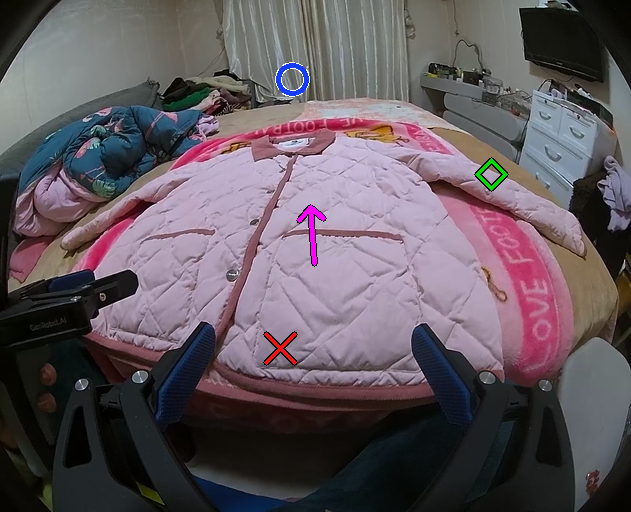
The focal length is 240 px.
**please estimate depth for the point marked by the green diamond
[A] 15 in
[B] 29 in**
[A]

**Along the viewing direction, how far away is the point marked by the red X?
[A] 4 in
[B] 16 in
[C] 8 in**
[C]

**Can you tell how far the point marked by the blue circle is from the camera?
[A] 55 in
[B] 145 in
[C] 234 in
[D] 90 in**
[D]

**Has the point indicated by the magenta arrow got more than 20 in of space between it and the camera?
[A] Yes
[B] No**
[B]

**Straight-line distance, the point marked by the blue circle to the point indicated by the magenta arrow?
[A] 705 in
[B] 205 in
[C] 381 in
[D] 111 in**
[D]

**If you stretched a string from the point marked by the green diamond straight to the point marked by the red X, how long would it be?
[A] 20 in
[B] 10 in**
[A]

